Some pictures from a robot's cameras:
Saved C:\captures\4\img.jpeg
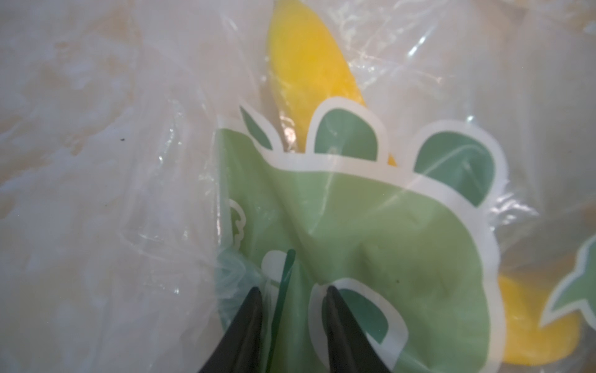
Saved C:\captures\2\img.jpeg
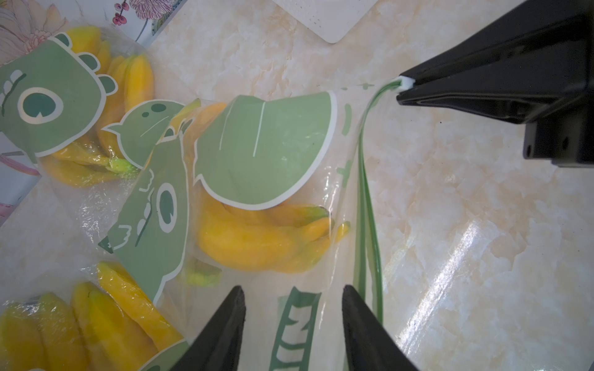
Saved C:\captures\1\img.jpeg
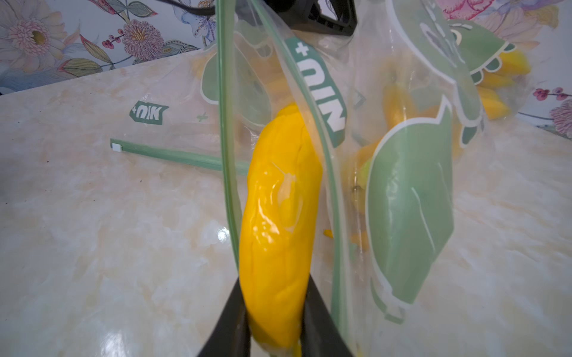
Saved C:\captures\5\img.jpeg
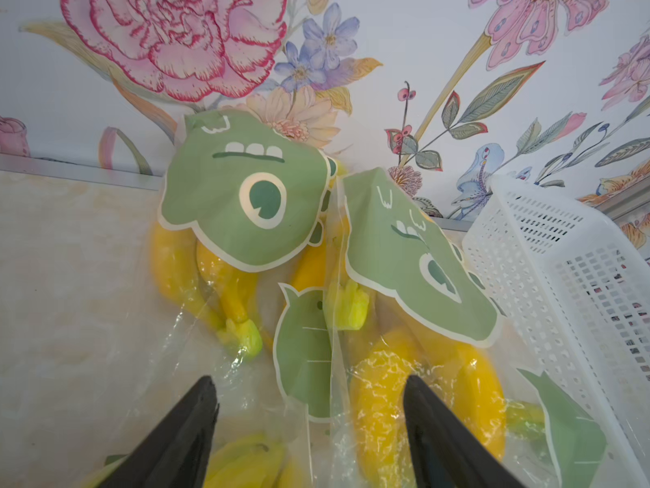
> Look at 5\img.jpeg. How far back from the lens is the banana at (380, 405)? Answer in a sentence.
The banana at (380, 405) appears at a camera distance of 19 centimetres.
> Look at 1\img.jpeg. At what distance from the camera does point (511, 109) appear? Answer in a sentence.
The distance between the camera and point (511, 109) comes out to 33 centimetres.
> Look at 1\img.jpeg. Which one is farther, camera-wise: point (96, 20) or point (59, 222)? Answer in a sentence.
Between point (96, 20) and point (59, 222), the one lying at greater depth is point (96, 20).
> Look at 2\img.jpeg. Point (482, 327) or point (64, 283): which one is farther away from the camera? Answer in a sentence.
Of point (482, 327) and point (64, 283), the more remote from the camera is point (64, 283).
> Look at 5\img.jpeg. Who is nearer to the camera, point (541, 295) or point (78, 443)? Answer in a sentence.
Of the two, point (541, 295) and point (78, 443), the one nearest the camera is point (78, 443).
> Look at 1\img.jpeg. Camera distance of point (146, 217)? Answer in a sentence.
The camera sees point (146, 217) at a depth of 22 centimetres.
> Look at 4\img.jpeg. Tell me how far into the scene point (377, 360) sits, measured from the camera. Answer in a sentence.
The distance from the camera to point (377, 360) is 6 centimetres.
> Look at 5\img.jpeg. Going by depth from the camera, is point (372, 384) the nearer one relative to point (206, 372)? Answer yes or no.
Yes
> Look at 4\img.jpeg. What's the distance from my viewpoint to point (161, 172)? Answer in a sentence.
The depth of point (161, 172) is 10 centimetres.
